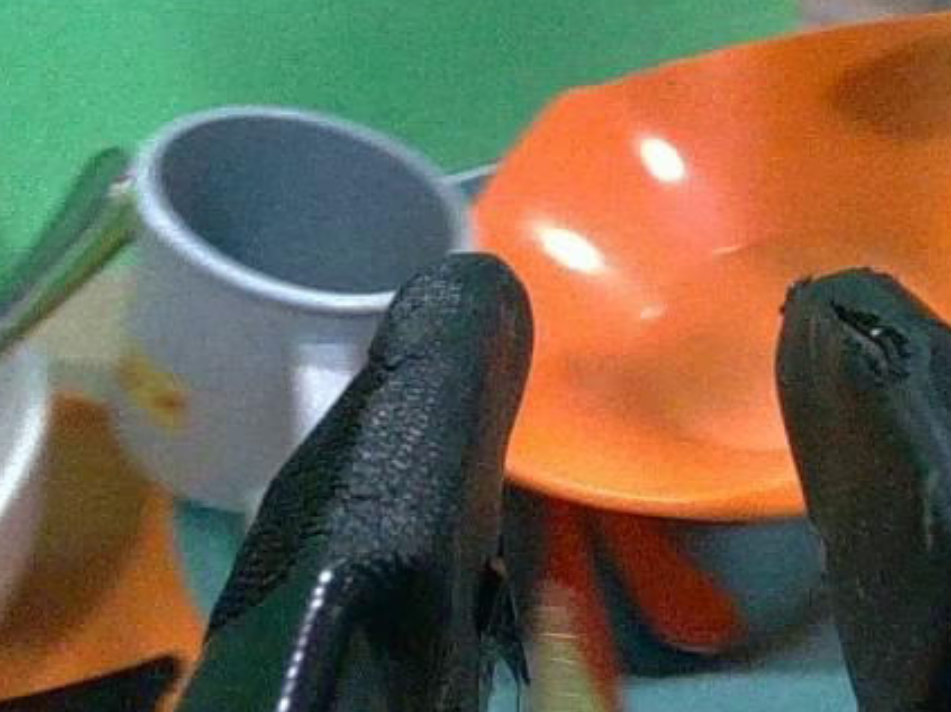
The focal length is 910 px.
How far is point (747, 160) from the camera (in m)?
0.313
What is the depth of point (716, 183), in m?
0.317
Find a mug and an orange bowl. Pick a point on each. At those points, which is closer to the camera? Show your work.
Mug: pixel (212, 387), depth ≈ 19.7 cm
Orange bowl: pixel (925, 149), depth ≈ 27.4 cm
Compare the depths: 19.7 < 27.4
Closer: mug
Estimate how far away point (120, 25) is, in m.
0.344
